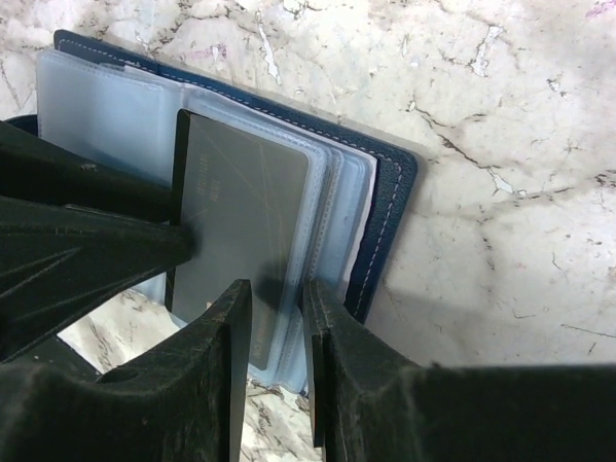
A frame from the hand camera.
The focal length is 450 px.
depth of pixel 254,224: 0.150 m
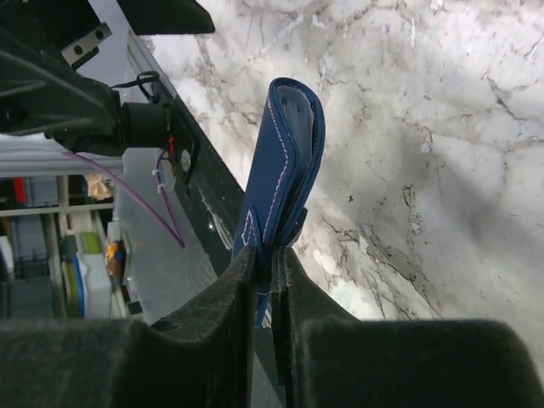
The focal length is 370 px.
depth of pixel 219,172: 0.426 m
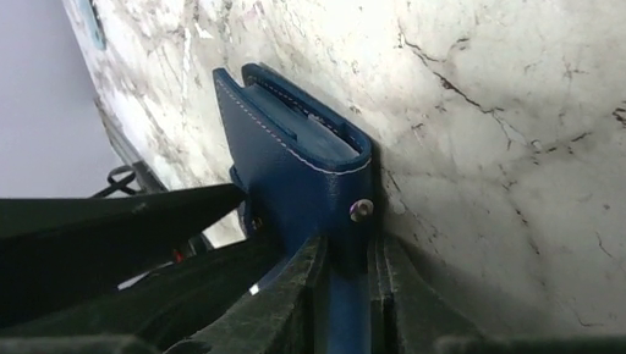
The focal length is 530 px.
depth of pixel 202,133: 0.295 m
